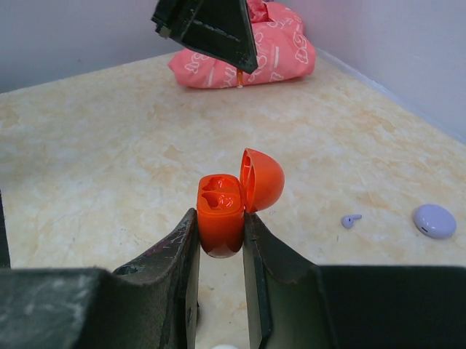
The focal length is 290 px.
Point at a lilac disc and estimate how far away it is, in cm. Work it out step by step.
Pixel: (435, 220)
Edge pixels: (434, 204), (434, 238)
Size in the image = 238 − 204 = 34 px
Real size ≈ 4.8 cm
Depth = focal length × real size / size in the image = 290 × 4.8 / 34 = 40.9 cm
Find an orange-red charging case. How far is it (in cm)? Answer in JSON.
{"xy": [220, 211], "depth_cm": 11.7}
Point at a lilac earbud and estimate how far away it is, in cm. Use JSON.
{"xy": [351, 220], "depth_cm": 38.1}
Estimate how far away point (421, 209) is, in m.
0.389
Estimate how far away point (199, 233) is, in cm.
12.2
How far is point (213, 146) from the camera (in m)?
0.480
